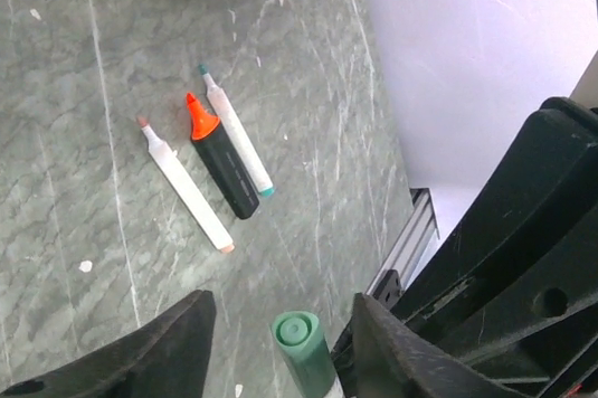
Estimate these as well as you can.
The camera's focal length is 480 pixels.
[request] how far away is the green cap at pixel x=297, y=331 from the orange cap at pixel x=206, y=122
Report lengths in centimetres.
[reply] Close to 23.7 centimetres.
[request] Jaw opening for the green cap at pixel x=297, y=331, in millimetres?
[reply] Maybe 11 millimetres.
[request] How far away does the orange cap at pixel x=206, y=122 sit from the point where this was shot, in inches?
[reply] 12.8 inches, roughly.
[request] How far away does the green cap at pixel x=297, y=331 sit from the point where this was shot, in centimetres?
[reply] 12.1 centimetres.
